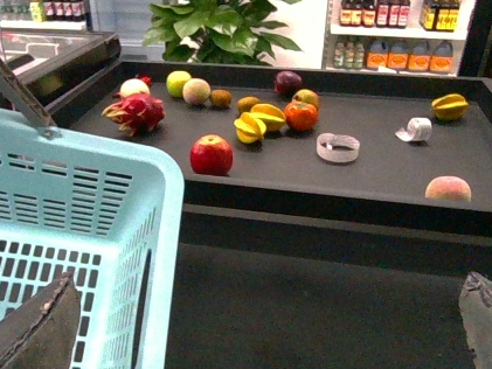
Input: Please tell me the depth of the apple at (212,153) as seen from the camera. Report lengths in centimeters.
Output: about 100.1 cm
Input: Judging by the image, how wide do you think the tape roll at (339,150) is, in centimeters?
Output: about 9.6 cm
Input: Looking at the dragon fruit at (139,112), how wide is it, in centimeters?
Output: about 11.0 cm
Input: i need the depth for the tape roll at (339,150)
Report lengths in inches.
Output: about 44.6 in
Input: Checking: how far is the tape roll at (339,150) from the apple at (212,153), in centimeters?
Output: about 33.4 cm
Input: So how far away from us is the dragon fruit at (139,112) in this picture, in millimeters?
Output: about 1188 mm
